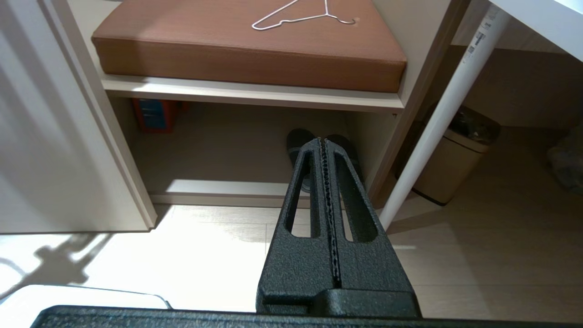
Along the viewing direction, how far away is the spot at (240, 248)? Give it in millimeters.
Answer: 851 mm, roughly.
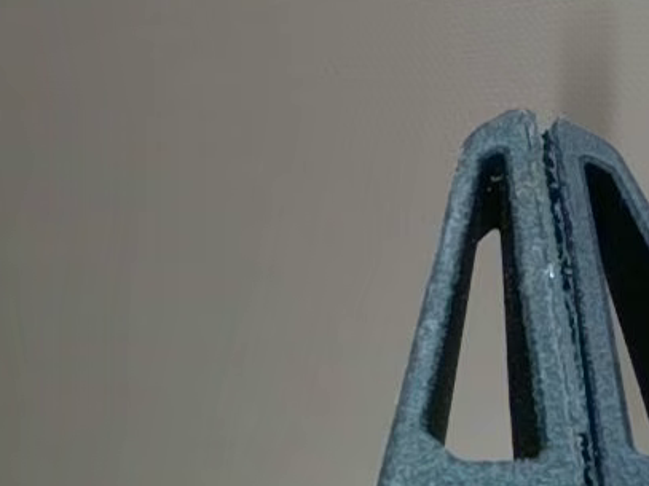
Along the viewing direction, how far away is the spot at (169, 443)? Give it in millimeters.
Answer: 610 mm, roughly.
